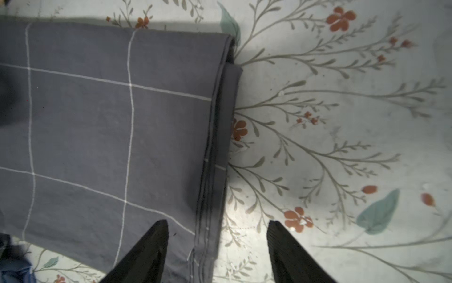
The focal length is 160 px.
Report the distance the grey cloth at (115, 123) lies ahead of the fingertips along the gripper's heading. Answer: 1.7 inches.
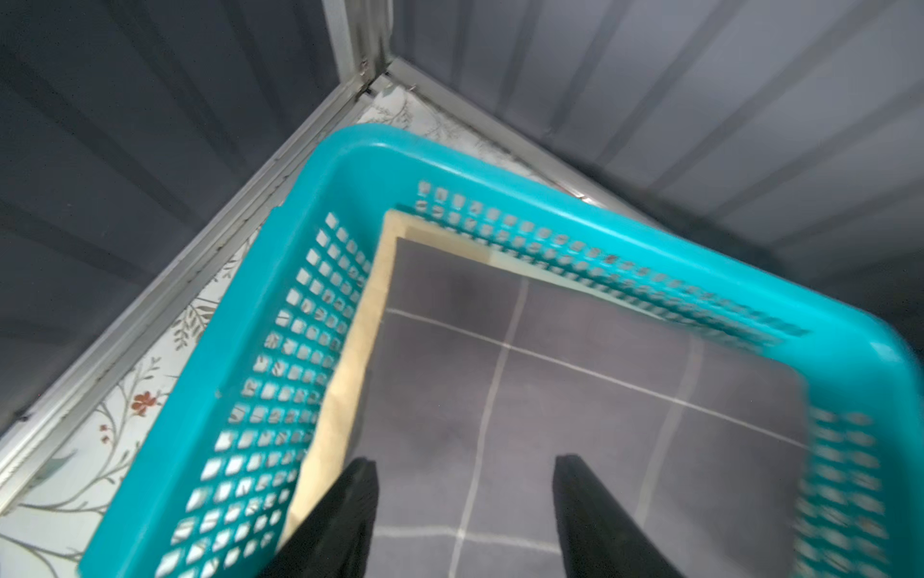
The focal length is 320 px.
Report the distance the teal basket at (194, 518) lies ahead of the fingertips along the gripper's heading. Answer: 0.6 inches.
